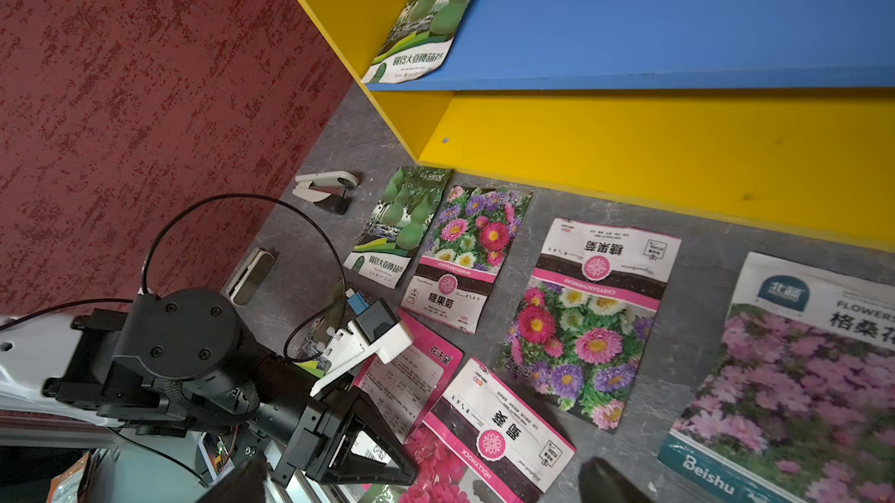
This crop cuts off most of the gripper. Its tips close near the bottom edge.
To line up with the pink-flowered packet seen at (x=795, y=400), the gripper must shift right.
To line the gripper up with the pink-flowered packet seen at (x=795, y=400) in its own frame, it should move 25.1 cm to the right and 7.2 cm down.
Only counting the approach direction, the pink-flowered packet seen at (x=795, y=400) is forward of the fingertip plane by 10.6 cm.
